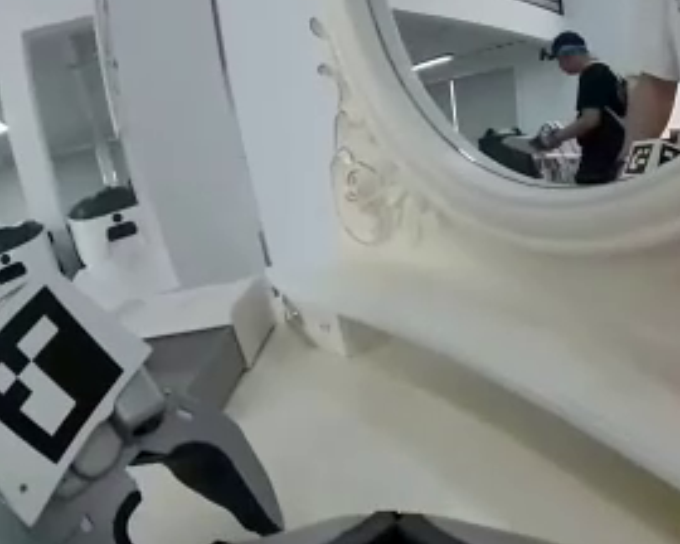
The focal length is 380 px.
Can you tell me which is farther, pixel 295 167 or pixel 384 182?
pixel 295 167

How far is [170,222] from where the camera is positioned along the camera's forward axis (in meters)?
0.932

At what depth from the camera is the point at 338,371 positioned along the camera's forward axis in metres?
0.432

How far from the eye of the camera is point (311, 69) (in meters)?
0.526

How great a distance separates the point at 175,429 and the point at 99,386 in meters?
0.062

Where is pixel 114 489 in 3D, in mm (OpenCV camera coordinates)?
(-114, 101, 157)

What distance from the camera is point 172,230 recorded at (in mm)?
937

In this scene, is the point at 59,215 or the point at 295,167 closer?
the point at 295,167

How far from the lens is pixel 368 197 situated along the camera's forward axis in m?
0.475

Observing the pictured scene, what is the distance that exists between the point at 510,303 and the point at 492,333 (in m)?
0.055

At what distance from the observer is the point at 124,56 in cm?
81.0

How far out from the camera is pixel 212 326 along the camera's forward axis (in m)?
0.463

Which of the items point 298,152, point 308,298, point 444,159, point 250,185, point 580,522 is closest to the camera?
point 580,522

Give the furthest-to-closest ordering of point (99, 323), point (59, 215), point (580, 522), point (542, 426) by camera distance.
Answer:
point (59, 215) → point (542, 426) → point (580, 522) → point (99, 323)

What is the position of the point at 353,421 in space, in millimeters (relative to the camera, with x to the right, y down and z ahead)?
(11, 141, 341)

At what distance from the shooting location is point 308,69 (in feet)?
1.755

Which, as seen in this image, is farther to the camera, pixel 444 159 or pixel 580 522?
pixel 444 159

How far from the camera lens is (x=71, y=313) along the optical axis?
0.143 m

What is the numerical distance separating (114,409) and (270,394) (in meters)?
0.274

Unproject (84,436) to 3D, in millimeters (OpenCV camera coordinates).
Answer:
(-105, 62, 133)

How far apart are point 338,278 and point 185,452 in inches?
11.65

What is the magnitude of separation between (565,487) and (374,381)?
223mm

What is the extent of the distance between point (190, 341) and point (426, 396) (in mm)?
292
